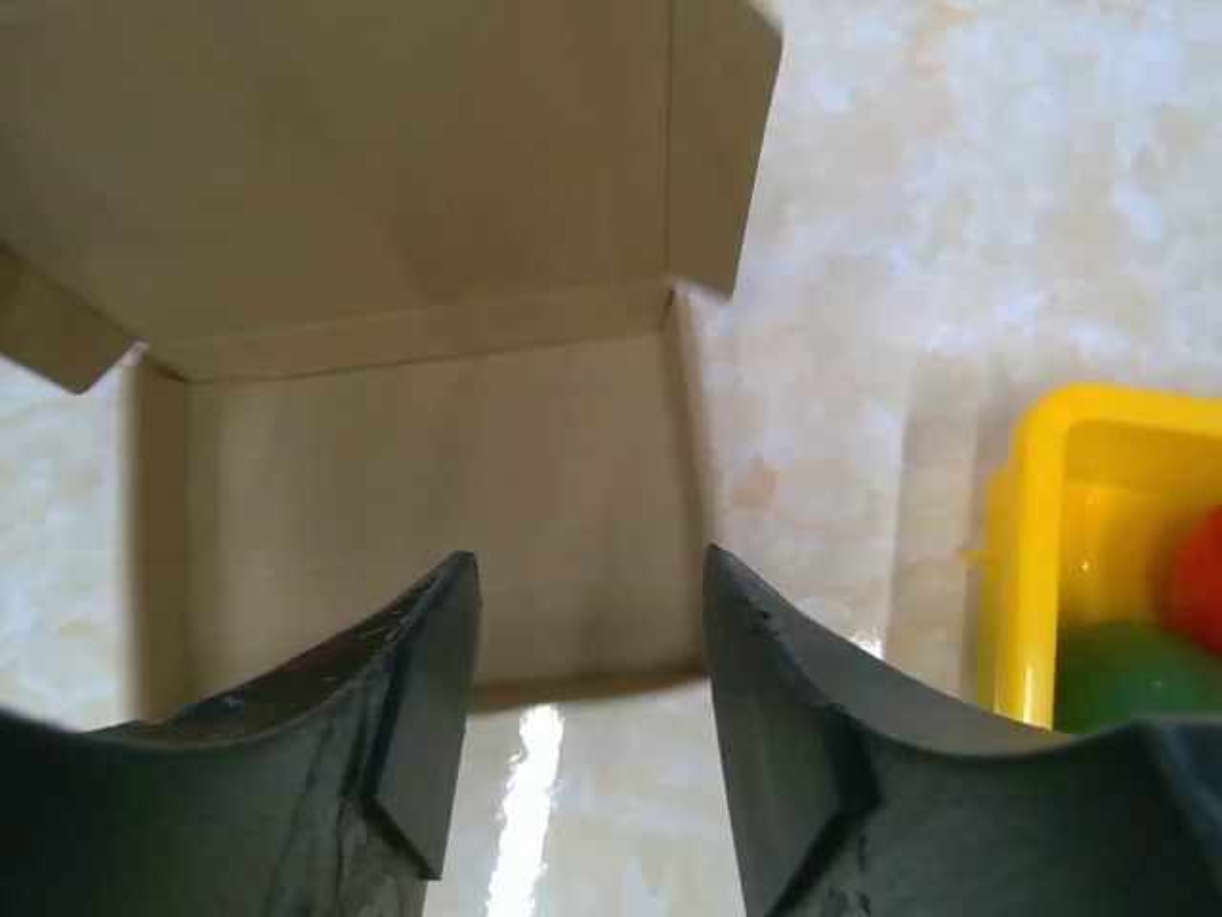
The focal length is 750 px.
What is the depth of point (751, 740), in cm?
10.3
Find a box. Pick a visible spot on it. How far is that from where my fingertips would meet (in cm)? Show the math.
Where the fingertips would meet: pixel (592, 566), depth ≈ 14.9 cm
Box: pixel (392, 234), depth ≈ 22.4 cm
Forward = object depth - fingertip depth = 22.4 - 14.9 = 7.5 cm
Right of the fingertips ≈ -6.2 cm
Down from the fingertips ≈ -8.9 cm
Straight-line distance = √(forward² + right² + down²) = √(7.5² + (-6.2)² + (-8.9)²) = 13.2 cm
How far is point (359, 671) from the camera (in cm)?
8.6
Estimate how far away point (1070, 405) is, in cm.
21.6
